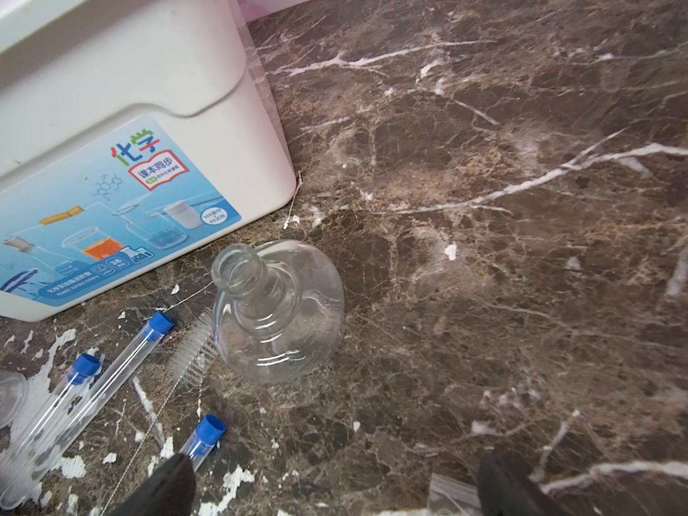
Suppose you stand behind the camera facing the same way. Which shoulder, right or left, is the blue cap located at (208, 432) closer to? Left.
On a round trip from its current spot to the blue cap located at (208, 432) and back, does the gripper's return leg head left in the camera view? No.
